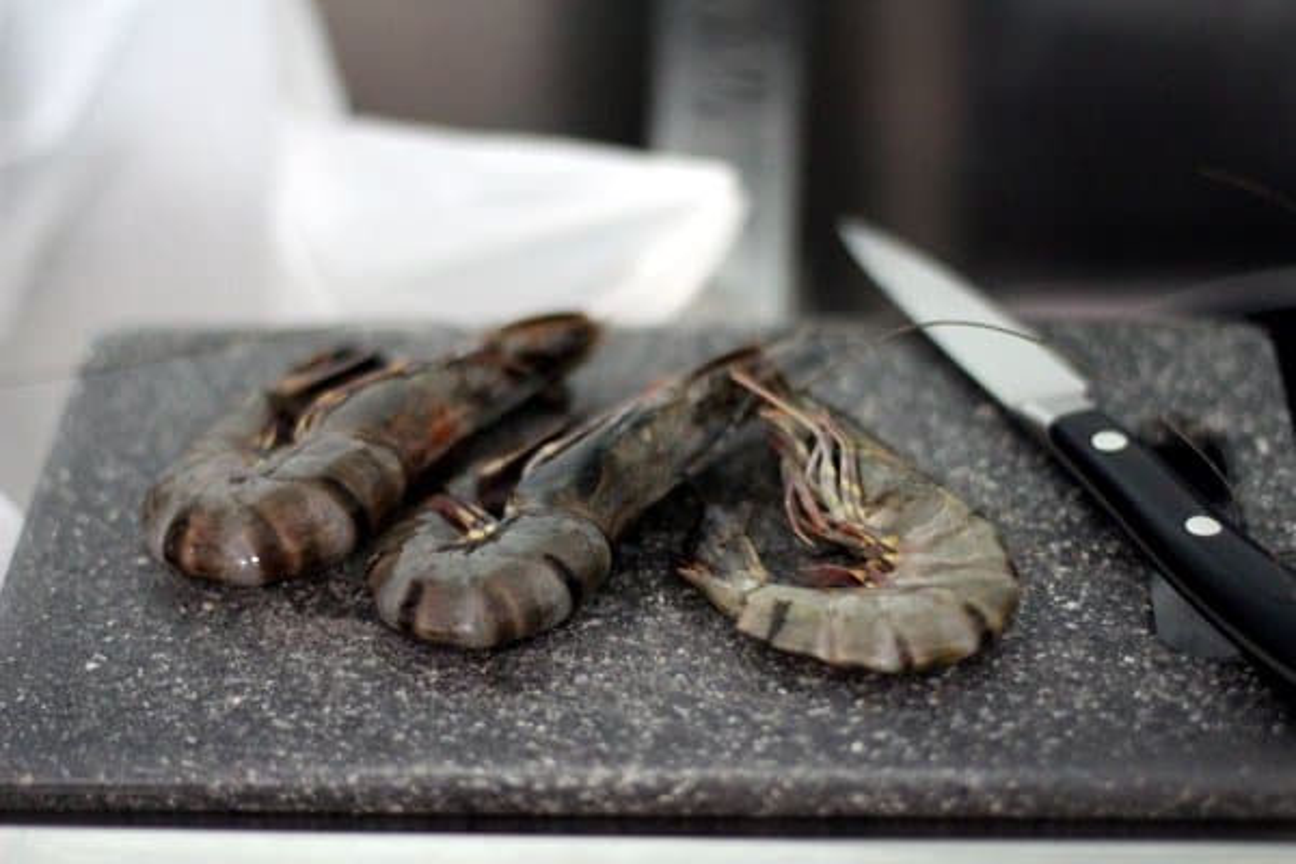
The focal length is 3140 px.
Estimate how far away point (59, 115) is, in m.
0.968
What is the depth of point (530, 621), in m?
0.657
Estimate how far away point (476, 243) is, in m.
0.966
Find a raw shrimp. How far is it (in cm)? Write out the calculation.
Pixel: (338, 452)
Endpoints: (152, 547), (592, 322)
Span in the image = √((592 - 152)² + (547 - 322)²) = 494 px
Physical span ≈ 11.0 cm
Distance = focal length × physical span / span in the image = 3140 × 11.0 / 494 = 69.9 cm
